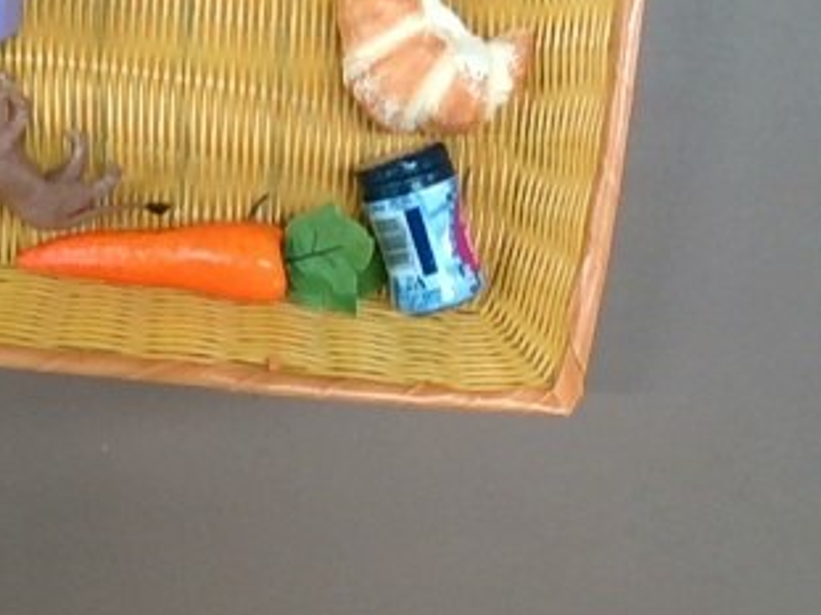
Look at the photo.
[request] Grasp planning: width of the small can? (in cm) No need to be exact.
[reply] 4 cm wide.
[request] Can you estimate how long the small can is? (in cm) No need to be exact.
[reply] Around 8 cm long.
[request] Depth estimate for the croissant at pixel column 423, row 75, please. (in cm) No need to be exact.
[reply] 48 cm, roughly.
